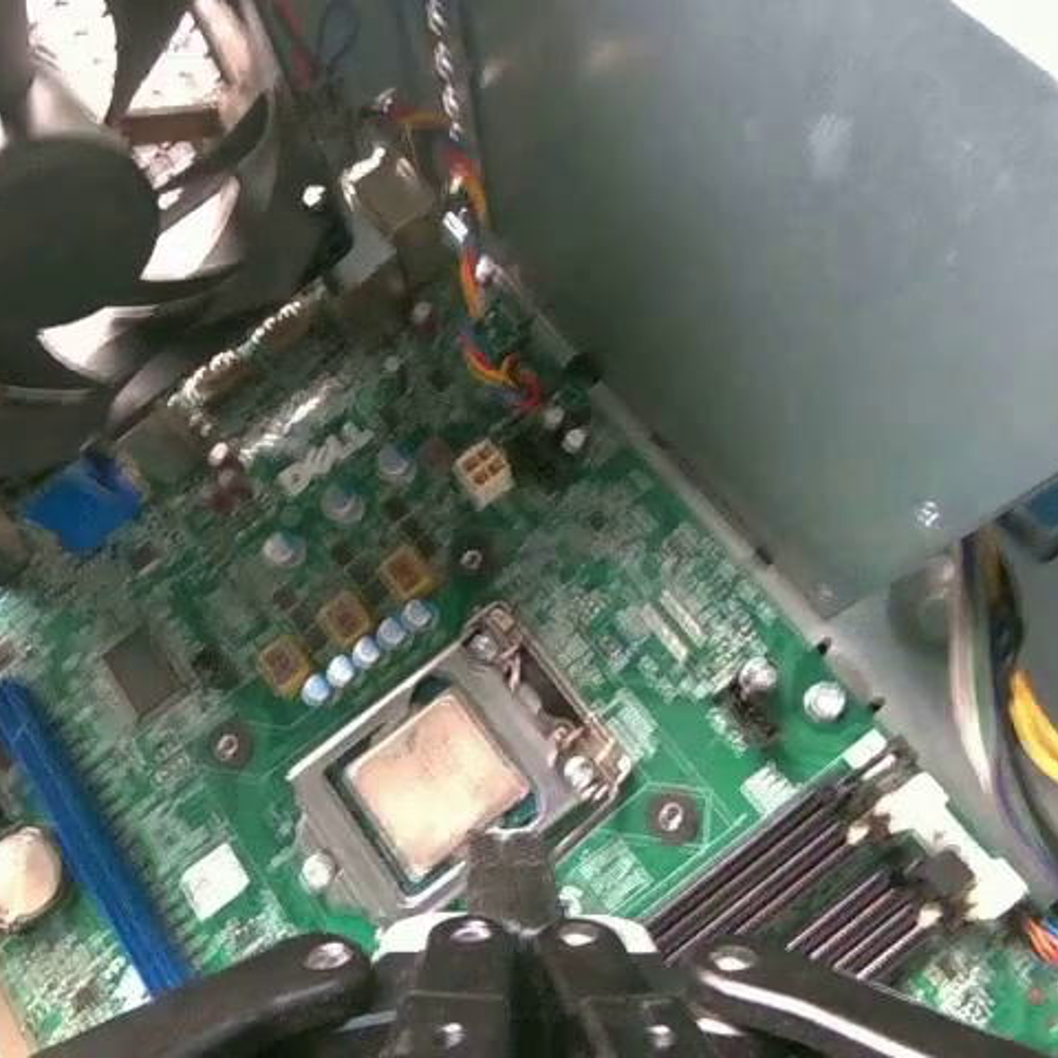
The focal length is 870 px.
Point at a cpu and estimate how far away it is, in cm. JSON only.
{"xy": [433, 787], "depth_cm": 19.9}
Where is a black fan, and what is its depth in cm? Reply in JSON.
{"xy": [34, 199], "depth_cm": 13.0}
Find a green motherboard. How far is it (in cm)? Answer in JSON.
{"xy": [673, 594], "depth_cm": 20.9}
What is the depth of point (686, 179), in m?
0.135
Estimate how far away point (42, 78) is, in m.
0.131
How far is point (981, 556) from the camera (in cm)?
18.4
